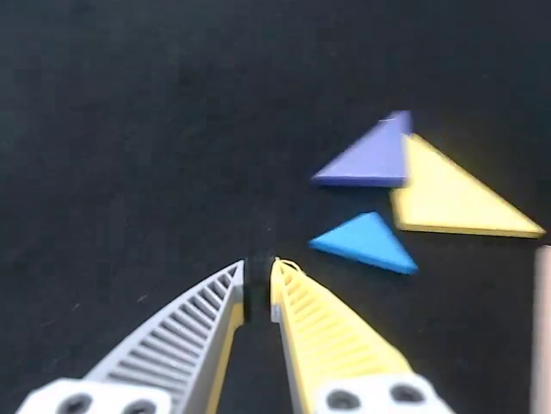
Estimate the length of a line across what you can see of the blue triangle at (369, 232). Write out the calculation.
Physical size ~ 2.6 cm
Opposite edges: (361, 262), (375, 212)
Size in the image = sqrt((375 - 361)**2 + (262 - 212)**2) = 52 px
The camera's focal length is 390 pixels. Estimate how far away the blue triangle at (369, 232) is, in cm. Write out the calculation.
Distance = focal length * physical size / size in the image = 390 * 2.6 / 52 = 19.5 cm
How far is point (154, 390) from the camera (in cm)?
7.2
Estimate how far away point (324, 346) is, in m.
0.092
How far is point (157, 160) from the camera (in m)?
0.214
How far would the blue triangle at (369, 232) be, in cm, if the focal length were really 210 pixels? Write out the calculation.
Distance = focal length * physical size / size in the image = 210 * 2.6 / 52 = 10.5 cm
